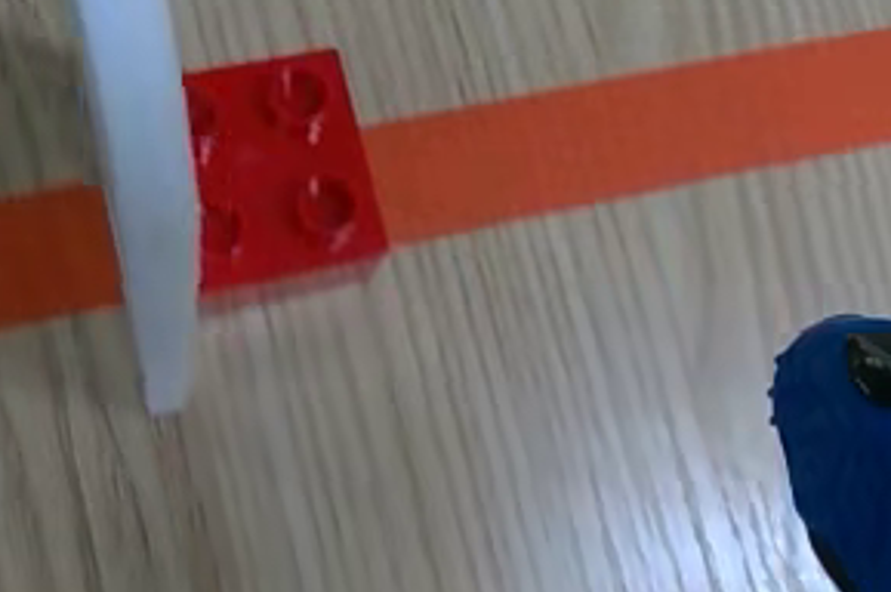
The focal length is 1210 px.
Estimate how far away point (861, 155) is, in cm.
20.3
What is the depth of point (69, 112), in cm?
18.7
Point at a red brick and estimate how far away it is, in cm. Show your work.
Pixel: (291, 177)
Edge pixels: (258, 62), (296, 275)
Apparent size = √((296 - 258)² + (275 - 62)²) = 216 px
Physical size ≈ 3.1 cm
Depth = focal length × physical size / apparent size = 1210 × 3.1 / 216 = 17.4 cm
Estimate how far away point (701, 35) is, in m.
0.202
